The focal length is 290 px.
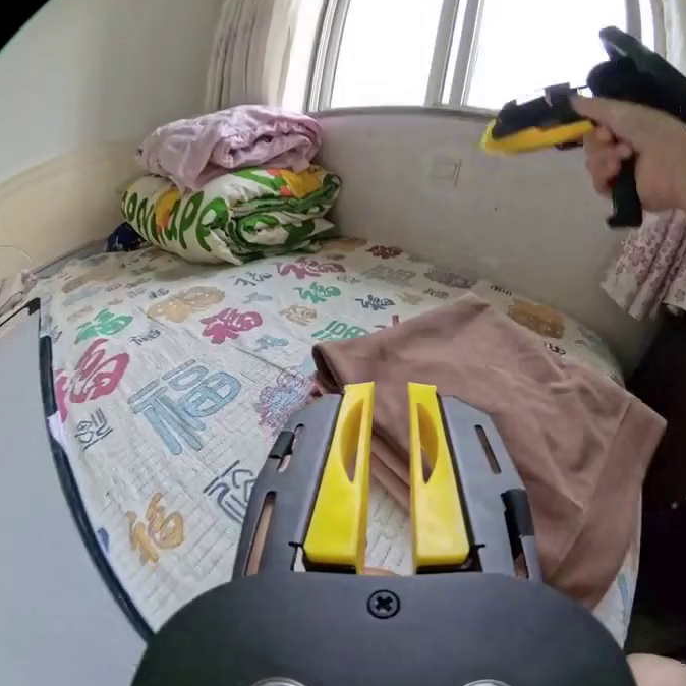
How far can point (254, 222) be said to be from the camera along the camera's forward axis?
3.401 ft

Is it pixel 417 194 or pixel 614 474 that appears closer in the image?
pixel 614 474

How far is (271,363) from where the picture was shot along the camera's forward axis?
54.2 centimetres

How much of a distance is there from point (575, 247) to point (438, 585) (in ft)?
3.795

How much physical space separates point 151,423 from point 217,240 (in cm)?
75.3

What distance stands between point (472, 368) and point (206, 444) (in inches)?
15.98

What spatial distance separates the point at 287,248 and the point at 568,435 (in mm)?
1190

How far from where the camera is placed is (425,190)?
3.548 feet

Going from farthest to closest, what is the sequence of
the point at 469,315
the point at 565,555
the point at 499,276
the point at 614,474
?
the point at 499,276
the point at 469,315
the point at 614,474
the point at 565,555

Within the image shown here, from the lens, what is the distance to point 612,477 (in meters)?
0.226

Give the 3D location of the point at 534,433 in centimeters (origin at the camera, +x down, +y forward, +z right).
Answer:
(10.8, 28.9, 23.7)

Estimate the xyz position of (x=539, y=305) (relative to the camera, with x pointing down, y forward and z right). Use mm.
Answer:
(-164, 923, 740)

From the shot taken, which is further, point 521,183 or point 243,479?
point 521,183

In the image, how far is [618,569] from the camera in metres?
0.139

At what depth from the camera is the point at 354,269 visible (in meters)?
1.055

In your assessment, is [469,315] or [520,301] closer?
[469,315]

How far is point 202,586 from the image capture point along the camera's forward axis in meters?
0.207

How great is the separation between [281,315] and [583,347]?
2.913 feet

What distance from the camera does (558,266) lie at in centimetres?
84.9

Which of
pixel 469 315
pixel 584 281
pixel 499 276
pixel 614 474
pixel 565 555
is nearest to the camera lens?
pixel 565 555

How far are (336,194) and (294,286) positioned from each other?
697 mm

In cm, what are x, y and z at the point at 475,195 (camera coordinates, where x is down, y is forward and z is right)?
(-59.1, 96.5, 49.0)

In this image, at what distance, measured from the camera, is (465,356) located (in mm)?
421
